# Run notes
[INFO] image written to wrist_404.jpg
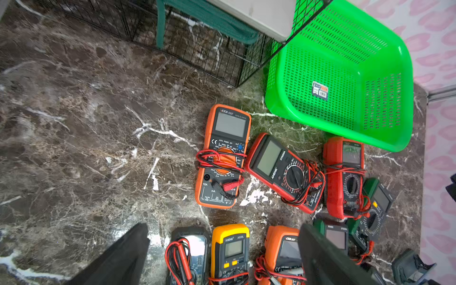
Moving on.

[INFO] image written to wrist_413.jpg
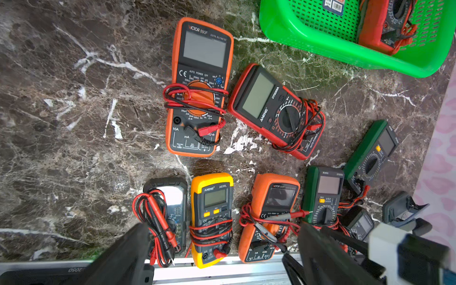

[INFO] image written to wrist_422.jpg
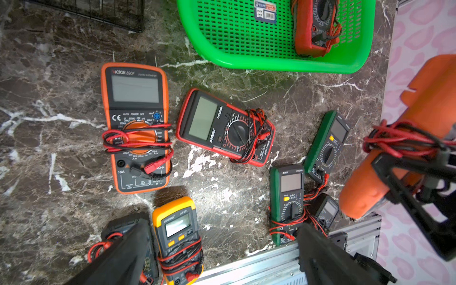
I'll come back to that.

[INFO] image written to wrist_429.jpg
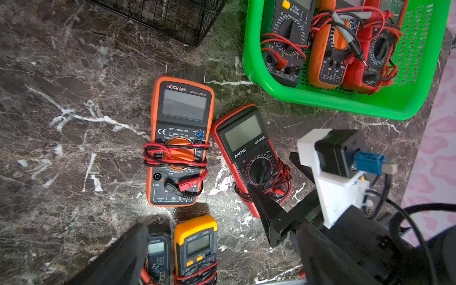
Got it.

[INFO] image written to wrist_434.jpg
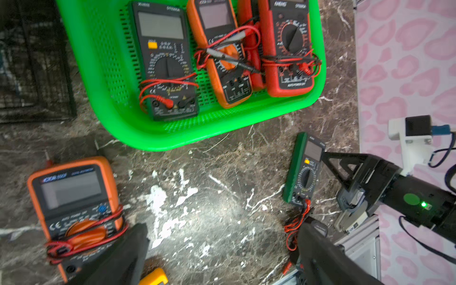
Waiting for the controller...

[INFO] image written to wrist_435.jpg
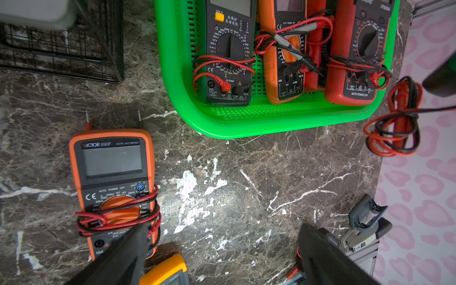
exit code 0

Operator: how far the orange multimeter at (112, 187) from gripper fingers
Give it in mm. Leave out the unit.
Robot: 158
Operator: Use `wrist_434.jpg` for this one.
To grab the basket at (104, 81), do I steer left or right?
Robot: left
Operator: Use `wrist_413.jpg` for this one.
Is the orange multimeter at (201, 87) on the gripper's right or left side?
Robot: left
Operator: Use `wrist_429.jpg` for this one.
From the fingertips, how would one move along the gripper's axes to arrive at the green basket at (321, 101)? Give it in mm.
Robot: right: 131, up: 38 and forward: 150
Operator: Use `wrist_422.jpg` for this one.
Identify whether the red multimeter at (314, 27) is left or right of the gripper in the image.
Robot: right
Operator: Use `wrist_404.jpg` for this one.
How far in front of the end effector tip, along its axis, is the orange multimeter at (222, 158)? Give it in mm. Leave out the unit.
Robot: 172
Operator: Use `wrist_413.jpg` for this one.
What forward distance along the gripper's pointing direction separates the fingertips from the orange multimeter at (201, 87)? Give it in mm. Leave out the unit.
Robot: 166
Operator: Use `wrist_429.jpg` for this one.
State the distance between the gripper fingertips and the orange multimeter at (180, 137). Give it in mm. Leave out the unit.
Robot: 145
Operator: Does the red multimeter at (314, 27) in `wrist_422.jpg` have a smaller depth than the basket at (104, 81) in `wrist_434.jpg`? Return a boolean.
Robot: false
